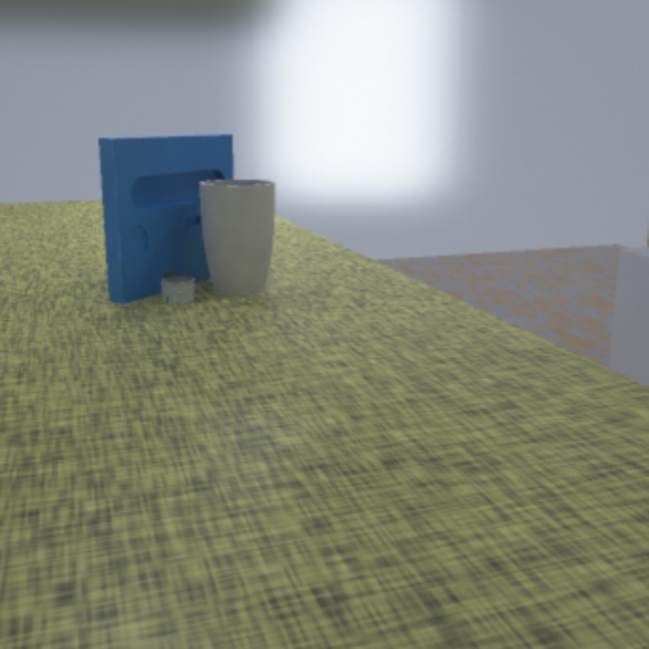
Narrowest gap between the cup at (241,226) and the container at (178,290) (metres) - 0.027 m
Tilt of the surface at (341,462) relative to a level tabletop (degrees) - 0 degrees
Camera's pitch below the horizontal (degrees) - 16 degrees
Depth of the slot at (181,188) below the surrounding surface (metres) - 0.013 m
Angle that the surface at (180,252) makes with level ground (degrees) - 90 degrees
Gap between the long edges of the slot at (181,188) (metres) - 0.036 m
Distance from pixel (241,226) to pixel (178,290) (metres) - 0.096 m
